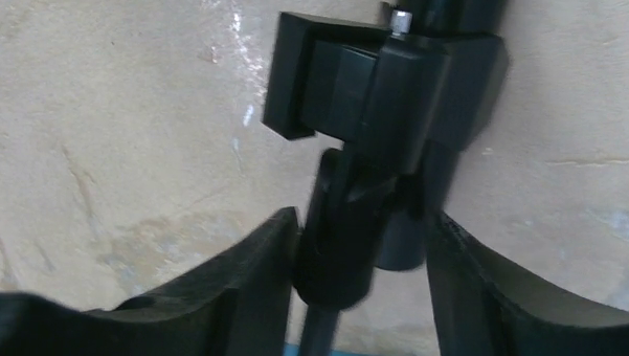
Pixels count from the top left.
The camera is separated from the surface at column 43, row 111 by 20.9 cm.
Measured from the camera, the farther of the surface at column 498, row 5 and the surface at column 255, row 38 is the surface at column 255, row 38.
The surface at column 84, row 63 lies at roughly 19.5 cm from the camera.
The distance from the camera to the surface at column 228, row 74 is 18.4 cm.
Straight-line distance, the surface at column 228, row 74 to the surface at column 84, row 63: 6.2 cm.
